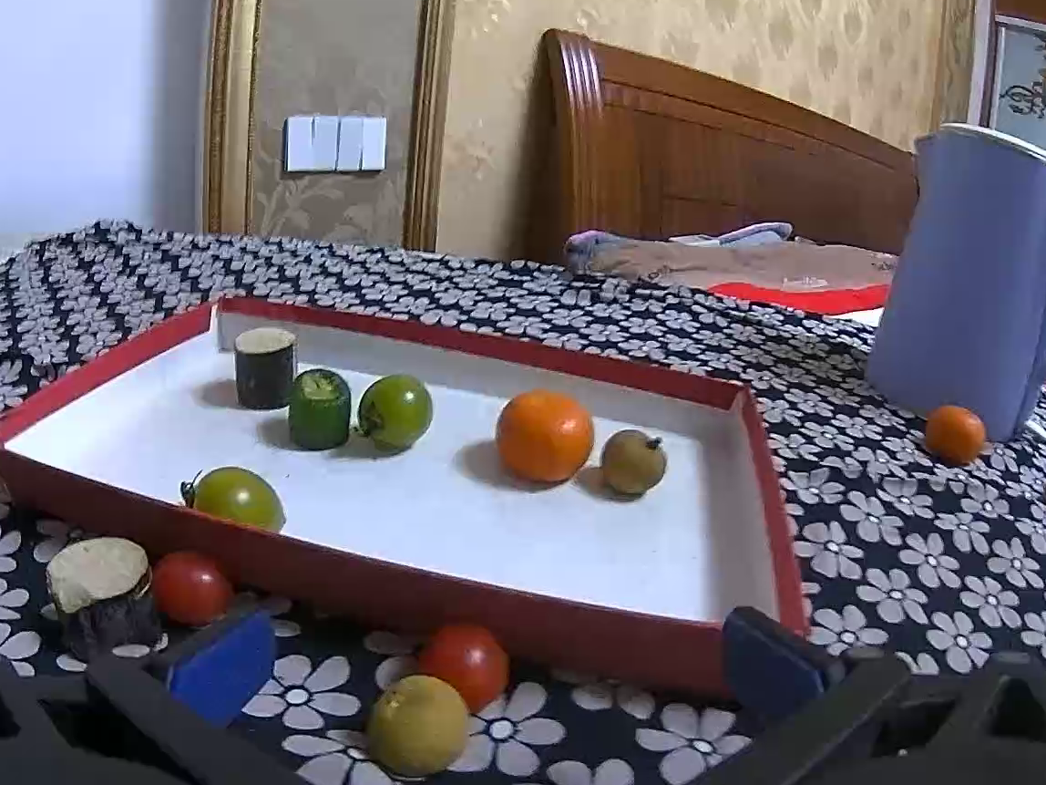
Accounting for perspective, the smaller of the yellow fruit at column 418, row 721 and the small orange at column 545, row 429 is the yellow fruit.
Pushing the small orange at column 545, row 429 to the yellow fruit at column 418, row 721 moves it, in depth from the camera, closer
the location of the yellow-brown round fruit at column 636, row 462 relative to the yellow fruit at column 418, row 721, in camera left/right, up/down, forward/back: 8.0 cm right, 6.2 cm up and 12.8 cm forward
